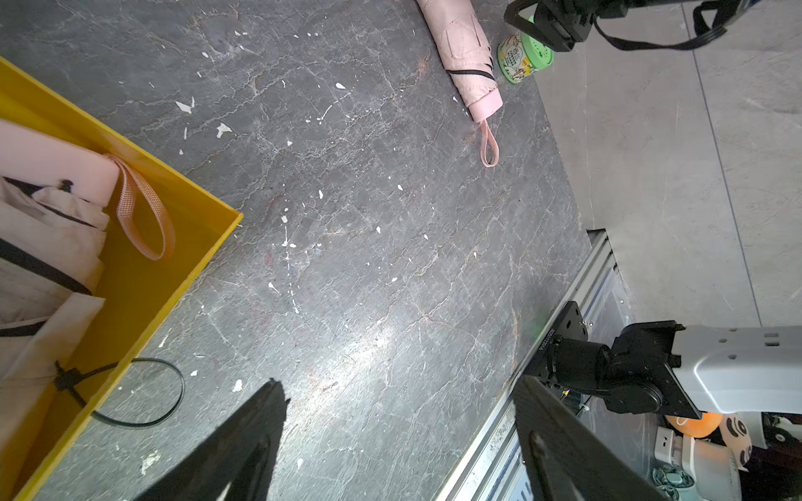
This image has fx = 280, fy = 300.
* **gripper move toward the pink umbrella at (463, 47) (centimetres; positive means left and down and forward):** (-7.4, -12.7, 32.1)
